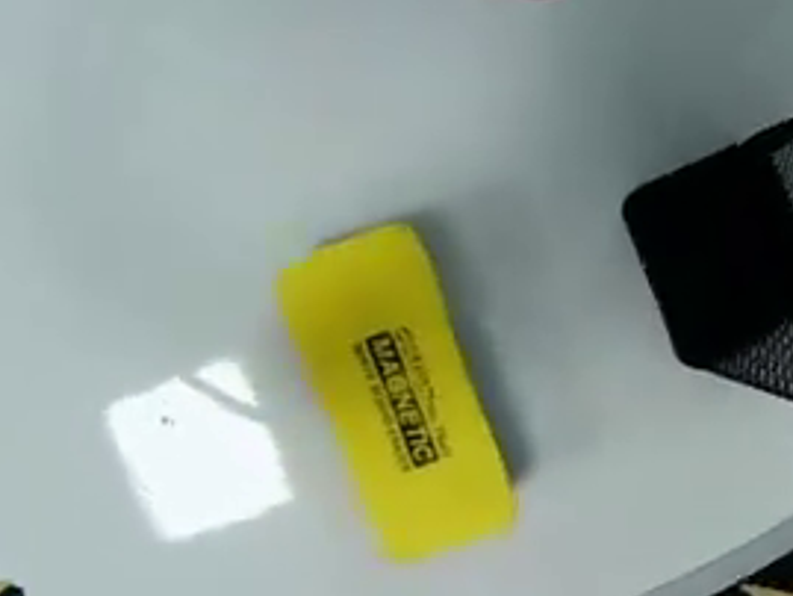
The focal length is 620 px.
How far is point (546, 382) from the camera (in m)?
0.222
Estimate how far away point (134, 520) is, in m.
0.233
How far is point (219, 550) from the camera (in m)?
0.233
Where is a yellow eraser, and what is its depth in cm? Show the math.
Position in the image: (364, 308)
Edge pixels: (341, 243), (450, 546)
Apparent span = √((450 − 341)² + (546 − 243)²) = 322 px
Actual span ≈ 10.7 cm
Depth = focal length × actual span / apparent span = 620 × 10.7 / 322 = 20.6 cm
